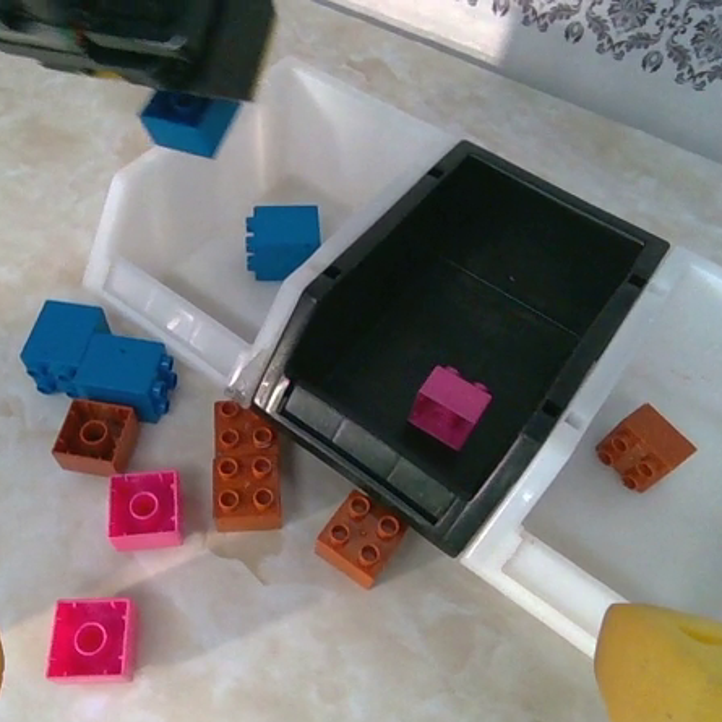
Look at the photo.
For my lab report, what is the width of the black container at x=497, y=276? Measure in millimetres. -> 119 mm
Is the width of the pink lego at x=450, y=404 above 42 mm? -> no
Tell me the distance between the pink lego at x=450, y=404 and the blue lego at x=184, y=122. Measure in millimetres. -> 174 mm
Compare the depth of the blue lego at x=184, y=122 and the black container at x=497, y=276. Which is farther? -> the black container
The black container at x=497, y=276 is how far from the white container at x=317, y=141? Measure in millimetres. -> 141 mm
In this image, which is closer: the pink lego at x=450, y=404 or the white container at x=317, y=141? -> the pink lego
